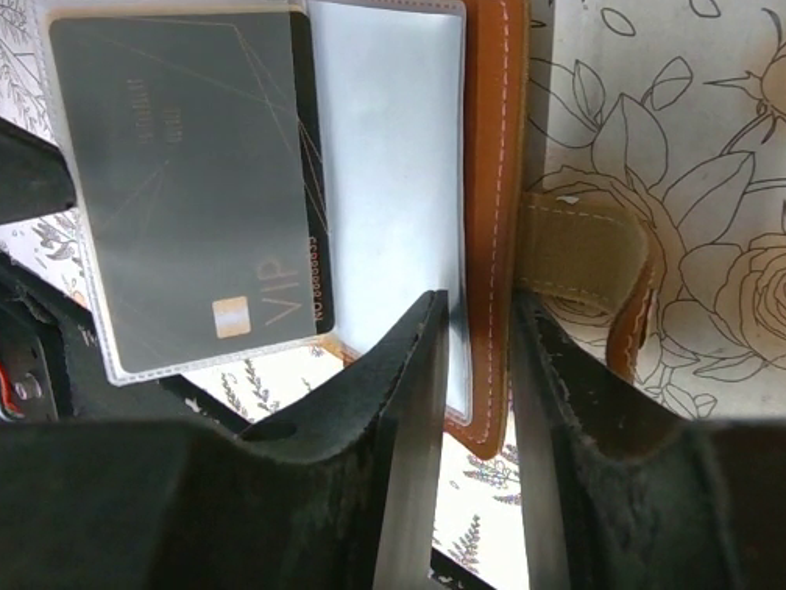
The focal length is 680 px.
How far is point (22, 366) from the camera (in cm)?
33.4
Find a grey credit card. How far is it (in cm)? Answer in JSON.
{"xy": [184, 86], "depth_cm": 15.2}
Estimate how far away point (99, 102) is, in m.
0.145
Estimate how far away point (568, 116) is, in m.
0.132
